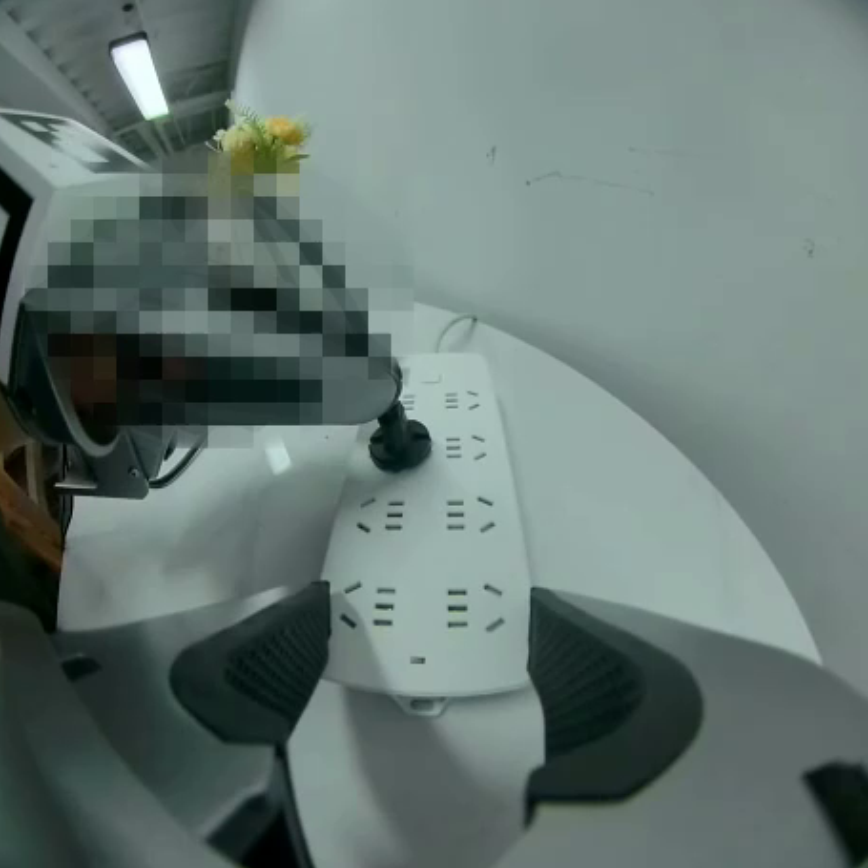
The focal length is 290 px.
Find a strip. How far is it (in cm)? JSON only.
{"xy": [437, 537], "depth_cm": 11.3}
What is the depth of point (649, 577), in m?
0.14
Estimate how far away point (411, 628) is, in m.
0.09
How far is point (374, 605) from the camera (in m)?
0.10
